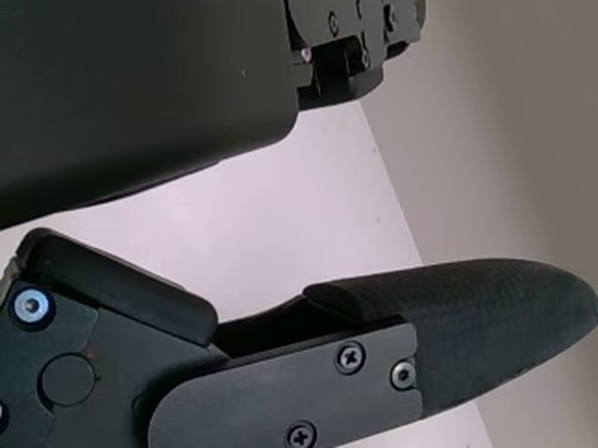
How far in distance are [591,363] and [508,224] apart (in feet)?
0.41

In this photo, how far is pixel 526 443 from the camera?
2.024 feet

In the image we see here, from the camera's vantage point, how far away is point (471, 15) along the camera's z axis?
1.698 ft

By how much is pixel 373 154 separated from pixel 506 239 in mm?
120

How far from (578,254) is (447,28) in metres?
0.18

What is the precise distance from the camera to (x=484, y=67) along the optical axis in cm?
52.5

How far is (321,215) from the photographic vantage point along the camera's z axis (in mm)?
435

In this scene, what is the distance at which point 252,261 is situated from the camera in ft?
1.15

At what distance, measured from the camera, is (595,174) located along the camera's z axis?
1.681 feet

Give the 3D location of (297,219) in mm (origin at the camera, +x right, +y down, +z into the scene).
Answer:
(-2, -2, 408)

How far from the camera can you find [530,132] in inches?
20.64

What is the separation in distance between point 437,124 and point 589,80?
106mm

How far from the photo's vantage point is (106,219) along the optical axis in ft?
0.88

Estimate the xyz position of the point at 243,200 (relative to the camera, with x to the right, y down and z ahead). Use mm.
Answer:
(-28, -11, 365)

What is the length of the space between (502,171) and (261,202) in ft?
0.76

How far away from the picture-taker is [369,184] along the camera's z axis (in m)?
0.52

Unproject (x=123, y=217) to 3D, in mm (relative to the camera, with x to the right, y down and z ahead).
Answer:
(-68, -2, 276)
